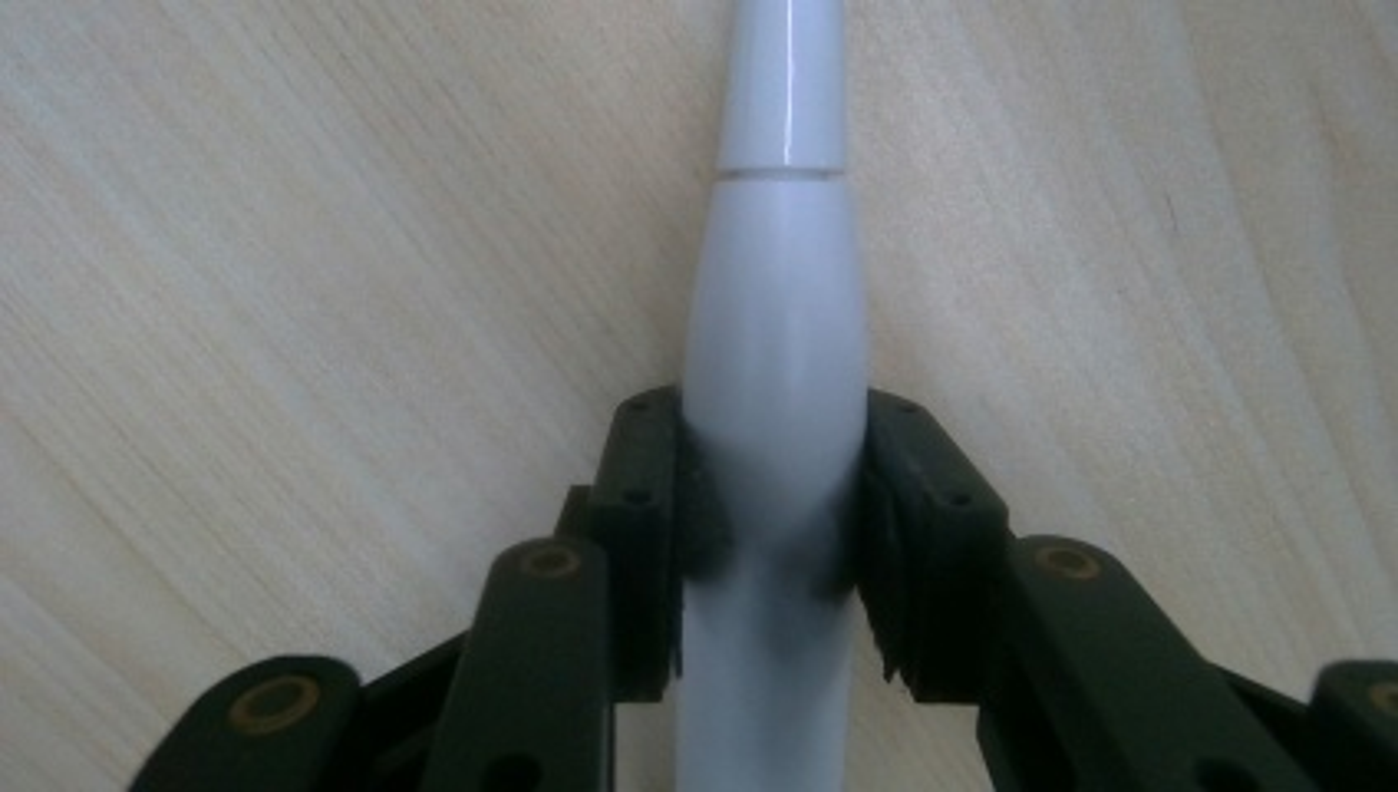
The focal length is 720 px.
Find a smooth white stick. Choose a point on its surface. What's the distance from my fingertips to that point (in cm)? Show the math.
Where the fingertips would meet: pixel (754, 450), depth ≈ 11.2 cm
Smooth white stick: pixel (779, 344), depth ≈ 8.2 cm
Ahead = object depth - fingertip depth = 8.2 - 11.2 = -3.0 cm
Right of the fingertips ≈ 0.1 cm
Down from the fingertips ≈ -1.4 cm
Total distance = √(ahead² + right² + down²) = √((-3.0)² + 0.1² + (-1.4)²) = 3.3 cm
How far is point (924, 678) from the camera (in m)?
0.077
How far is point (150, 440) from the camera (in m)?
0.114
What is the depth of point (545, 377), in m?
0.112
